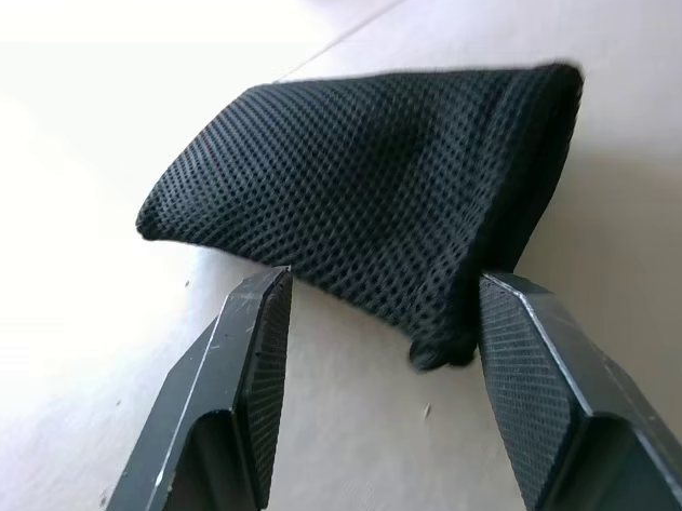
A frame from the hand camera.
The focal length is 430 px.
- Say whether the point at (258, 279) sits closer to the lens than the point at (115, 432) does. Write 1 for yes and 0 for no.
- 1
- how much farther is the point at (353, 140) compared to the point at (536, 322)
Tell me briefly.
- Roughly 6.2 centimetres farther from the camera.
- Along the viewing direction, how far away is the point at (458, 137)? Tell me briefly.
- Estimated at 12.2 centimetres.
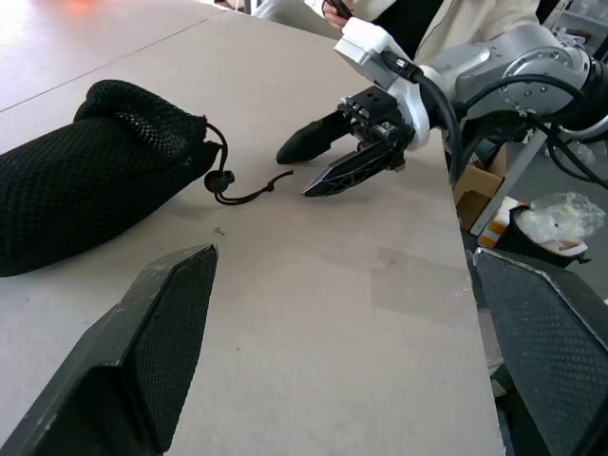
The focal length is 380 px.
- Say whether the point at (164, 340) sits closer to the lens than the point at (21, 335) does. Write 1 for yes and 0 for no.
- 1
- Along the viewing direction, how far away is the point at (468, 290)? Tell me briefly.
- Estimated at 25.5 centimetres.
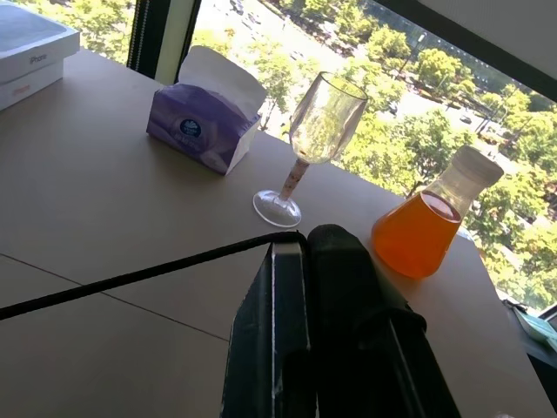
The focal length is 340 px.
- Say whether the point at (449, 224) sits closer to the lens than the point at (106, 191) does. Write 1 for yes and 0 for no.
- 0
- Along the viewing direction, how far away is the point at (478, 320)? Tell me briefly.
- Estimated at 45.1 centimetres.
